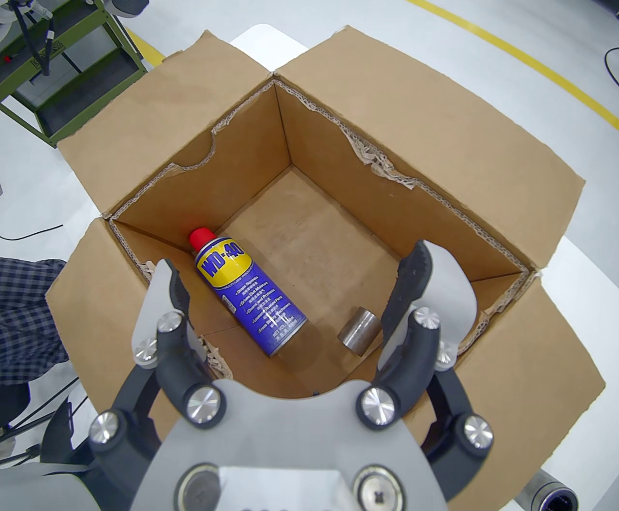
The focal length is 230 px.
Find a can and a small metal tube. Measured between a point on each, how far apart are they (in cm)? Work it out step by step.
Can: pixel (248, 294), depth ≈ 27.3 cm
Small metal tube: pixel (358, 334), depth ≈ 27.9 cm
Gap in the image plane ≈ 14.0 cm
Depth gap = 27.9 - 27.3 = 0.6 cm
Total distance = sqrt(gap in the image plane^2 + depth gap^2) = sqrt(14.0^2 + 0.6^2) = 14.0 cm
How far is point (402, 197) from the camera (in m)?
0.224
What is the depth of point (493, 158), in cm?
19.1
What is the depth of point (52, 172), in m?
1.173
